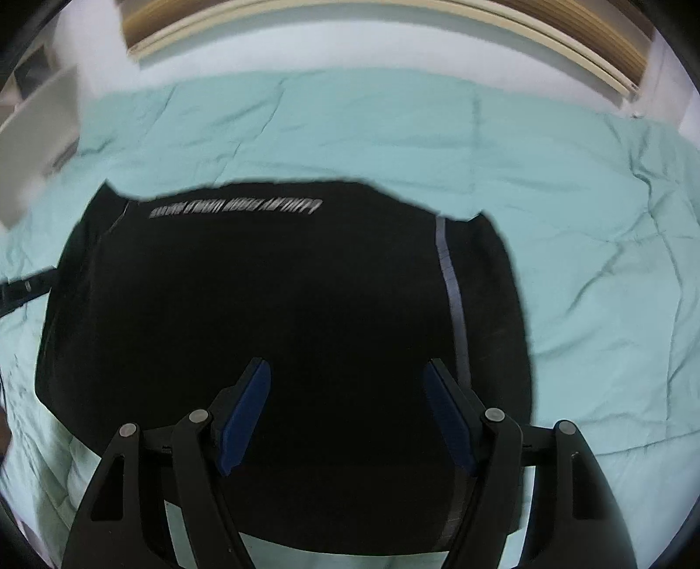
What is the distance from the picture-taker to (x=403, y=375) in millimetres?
177

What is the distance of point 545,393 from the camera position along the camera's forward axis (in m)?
0.193

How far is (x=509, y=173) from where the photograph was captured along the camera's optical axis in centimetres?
31.1

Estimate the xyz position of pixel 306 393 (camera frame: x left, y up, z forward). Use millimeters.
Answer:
(31, -69, 169)

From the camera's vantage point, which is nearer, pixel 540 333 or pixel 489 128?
pixel 540 333

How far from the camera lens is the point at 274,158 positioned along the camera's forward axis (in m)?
0.364

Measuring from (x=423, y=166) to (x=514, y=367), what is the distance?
0.283 metres

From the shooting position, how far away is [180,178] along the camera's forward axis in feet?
1.151

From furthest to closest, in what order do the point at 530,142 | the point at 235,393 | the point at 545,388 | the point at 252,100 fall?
1. the point at 252,100
2. the point at 530,142
3. the point at 545,388
4. the point at 235,393

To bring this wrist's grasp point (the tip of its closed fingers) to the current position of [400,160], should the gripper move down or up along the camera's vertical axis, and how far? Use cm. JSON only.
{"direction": "up", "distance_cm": 22.1}

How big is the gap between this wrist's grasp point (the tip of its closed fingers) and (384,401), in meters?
0.058

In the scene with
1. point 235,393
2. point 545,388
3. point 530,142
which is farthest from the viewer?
point 530,142

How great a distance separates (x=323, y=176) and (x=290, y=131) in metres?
0.134

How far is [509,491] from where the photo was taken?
0.040 m

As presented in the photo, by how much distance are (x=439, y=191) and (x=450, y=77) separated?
1.016 ft

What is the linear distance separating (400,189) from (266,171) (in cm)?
19.9

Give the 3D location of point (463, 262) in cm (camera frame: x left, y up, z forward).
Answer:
(-10.2, 2.6, 22.9)

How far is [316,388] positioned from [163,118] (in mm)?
720

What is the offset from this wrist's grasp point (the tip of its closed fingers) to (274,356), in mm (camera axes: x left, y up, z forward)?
(56, -9, 49)

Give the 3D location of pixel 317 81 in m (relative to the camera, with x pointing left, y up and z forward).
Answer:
(0.069, 0.418, 0.408)

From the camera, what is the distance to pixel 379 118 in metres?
0.368

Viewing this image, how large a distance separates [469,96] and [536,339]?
0.424 metres

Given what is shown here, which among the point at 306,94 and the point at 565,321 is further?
the point at 306,94

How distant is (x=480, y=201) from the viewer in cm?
30.1

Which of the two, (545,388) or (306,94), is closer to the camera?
(545,388)

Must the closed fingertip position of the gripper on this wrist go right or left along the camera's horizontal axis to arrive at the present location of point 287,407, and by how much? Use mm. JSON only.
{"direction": "left", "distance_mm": 44}

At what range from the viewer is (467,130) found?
0.341 m
